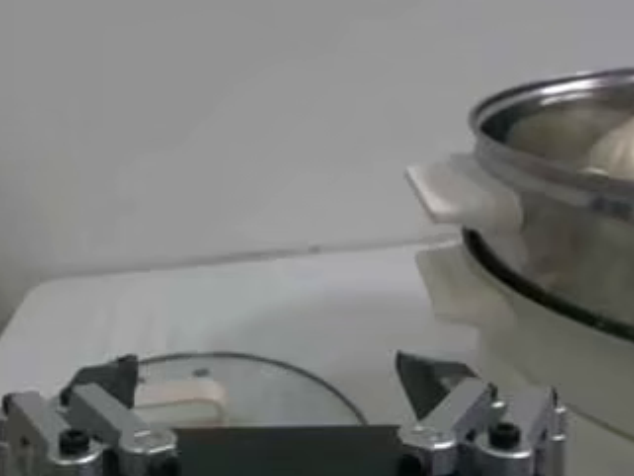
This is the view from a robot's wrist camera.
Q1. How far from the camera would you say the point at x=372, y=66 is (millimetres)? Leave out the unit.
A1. 699

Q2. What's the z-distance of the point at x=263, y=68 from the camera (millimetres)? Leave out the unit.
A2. 687

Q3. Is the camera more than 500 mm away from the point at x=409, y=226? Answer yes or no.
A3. Yes

